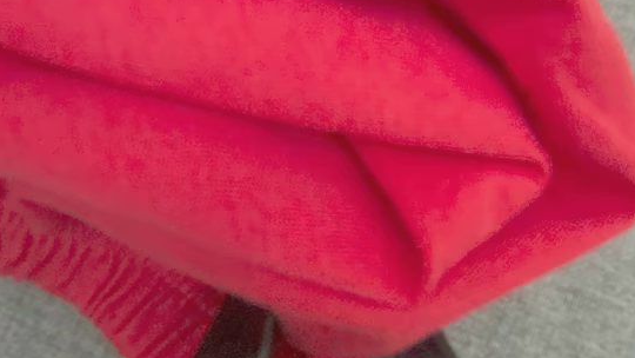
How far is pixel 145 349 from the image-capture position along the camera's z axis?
0.312ft

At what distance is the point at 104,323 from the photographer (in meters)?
0.10

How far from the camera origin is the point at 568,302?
104 mm

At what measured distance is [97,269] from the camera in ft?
0.32

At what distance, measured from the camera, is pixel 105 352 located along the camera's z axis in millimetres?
96

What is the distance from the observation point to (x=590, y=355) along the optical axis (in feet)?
0.34
